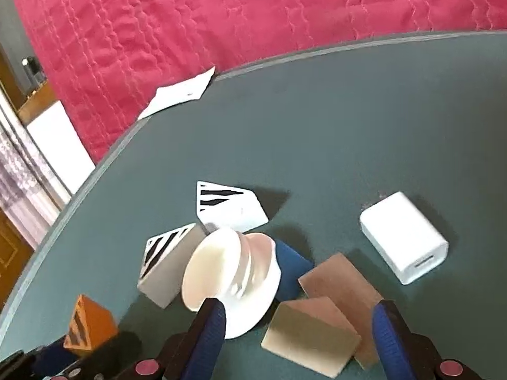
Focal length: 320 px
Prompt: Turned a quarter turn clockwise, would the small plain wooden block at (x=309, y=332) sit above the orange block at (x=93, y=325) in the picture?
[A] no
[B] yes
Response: [A] no

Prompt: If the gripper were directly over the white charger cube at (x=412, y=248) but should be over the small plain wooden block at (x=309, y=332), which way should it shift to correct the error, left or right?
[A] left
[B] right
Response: [A] left

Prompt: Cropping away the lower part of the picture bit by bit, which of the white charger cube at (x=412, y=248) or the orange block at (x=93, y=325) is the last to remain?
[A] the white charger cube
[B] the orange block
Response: [A] the white charger cube

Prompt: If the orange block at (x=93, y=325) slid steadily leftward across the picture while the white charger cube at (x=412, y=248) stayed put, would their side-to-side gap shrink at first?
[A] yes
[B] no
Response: [B] no

